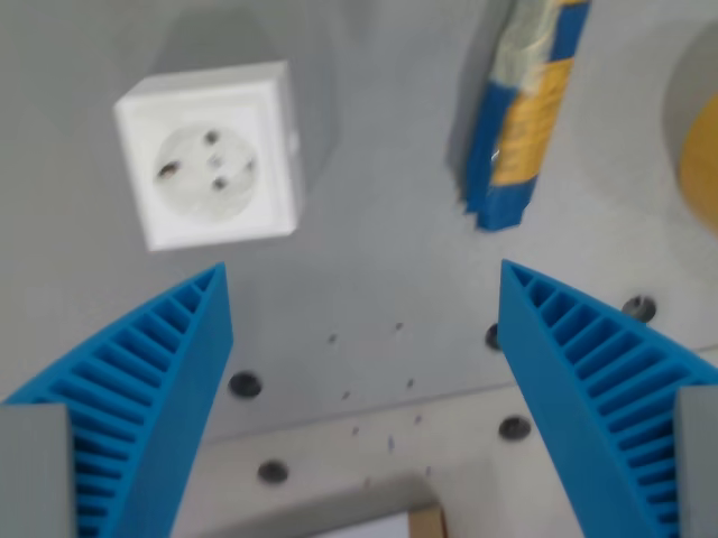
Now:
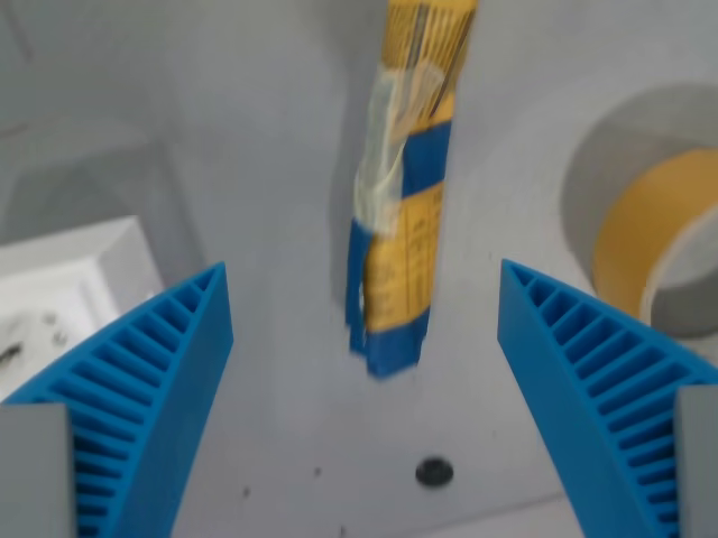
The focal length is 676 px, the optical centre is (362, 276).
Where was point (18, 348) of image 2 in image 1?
[177, 164]
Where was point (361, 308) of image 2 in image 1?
[492, 162]
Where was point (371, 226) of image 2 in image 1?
[517, 84]
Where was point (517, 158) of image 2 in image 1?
[636, 48]
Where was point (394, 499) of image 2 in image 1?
[463, 358]
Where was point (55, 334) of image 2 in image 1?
[213, 155]
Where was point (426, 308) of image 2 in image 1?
[537, 175]
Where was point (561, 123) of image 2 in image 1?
[679, 21]
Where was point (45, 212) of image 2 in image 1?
[203, 46]
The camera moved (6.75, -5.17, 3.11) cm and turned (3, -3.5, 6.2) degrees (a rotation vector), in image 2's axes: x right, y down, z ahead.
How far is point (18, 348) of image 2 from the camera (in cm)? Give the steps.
In image 1: (177, 164)
Lens distortion: small
Corrected for the turn = (177, 164) rotated by (-3, 3.5, -6.2) degrees = (213, 219)
Shift in x = 213 - 18 = 195 px
Pixels from centre = 213 - 362 = -149 px
Depth = (focal length * move right - pixels from centre * move ahead) / shift = (676 * 6.75 - (-149) * 3.11) / 195 = (4563 - (-463.39)) / 195 = 5026.39 / 195 = 25.8 cm
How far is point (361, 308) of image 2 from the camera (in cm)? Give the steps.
In image 1: (492, 162)
Lens distortion: small
Corrected for the turn = (492, 162) rotated by (-3, 3.5, -6.2) degrees = (523, 181)
Shift in x = 523 - 361 = 162 px
Pixels from centre = 523 - 362 = 161 px
Depth = (focal length * move right - pixels from centre * move ahead) / shift = (676 * 6.75 - 161 * 3.11) / 162 = (4563 - 500.71) / 162 = 4062.29 / 162 = 25.1 cm
